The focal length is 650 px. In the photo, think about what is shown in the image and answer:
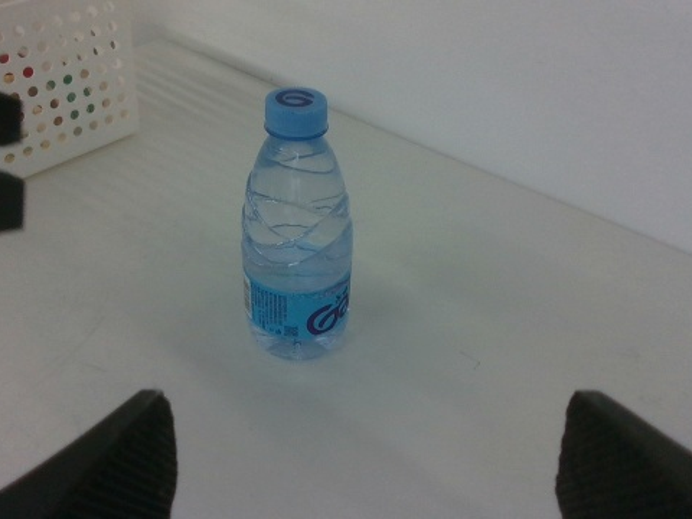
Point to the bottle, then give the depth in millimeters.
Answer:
[296,225], 344 millimeters

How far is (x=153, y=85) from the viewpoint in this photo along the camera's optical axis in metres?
0.702

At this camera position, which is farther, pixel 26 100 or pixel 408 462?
pixel 26 100

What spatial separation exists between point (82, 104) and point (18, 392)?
0.279m

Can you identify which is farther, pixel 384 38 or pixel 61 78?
pixel 384 38

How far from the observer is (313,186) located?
0.336 m

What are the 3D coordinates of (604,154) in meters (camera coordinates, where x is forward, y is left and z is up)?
(0.523, -0.205, 0.083)

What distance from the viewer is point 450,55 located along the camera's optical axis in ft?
1.872

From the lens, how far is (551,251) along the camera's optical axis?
1.672ft

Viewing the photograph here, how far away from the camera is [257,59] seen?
0.730m

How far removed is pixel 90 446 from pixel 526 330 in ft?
1.256

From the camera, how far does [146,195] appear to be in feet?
1.780

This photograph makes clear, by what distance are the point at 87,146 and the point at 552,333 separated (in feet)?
1.401

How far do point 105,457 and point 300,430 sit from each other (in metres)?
0.290

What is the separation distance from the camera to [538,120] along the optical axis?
0.545 m

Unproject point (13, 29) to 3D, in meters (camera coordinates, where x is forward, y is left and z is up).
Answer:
(0.477, 0.244, 0.169)

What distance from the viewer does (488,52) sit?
54.7cm

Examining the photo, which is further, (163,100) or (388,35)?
(163,100)
